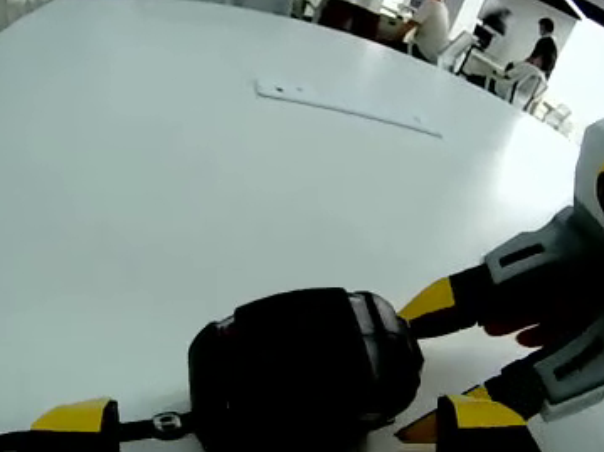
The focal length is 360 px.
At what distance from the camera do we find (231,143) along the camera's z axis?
0.945ft

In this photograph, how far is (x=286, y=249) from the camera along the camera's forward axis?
223 millimetres

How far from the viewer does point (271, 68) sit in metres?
0.45

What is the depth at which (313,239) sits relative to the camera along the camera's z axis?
0.775 feet

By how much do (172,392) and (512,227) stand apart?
0.36m

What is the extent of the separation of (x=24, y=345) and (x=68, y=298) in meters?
0.04

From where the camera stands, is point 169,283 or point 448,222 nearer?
point 169,283

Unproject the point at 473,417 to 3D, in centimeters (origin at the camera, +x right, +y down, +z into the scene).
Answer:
(4.8, 5.3, 8.1)

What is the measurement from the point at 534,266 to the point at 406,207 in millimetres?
159

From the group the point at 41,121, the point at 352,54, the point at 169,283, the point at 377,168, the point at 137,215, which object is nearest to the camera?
the point at 169,283

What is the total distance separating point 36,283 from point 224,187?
142 millimetres

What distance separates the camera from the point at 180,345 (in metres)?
0.16

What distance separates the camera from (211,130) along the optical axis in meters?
0.29

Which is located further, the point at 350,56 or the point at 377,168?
the point at 350,56

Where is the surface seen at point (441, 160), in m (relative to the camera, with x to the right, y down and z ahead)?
(0.167, -0.078, 0.400)

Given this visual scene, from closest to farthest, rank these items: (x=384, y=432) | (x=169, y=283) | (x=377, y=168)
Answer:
(x=384, y=432), (x=169, y=283), (x=377, y=168)

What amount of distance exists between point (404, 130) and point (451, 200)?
13.4 cm

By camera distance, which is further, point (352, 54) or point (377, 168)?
point (352, 54)

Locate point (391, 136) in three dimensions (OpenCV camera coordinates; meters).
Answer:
(0.104, -0.103, 0.398)

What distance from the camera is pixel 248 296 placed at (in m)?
0.19

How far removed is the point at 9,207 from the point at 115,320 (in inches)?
4.47

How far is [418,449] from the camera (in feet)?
0.49

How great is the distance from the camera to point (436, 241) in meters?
0.28
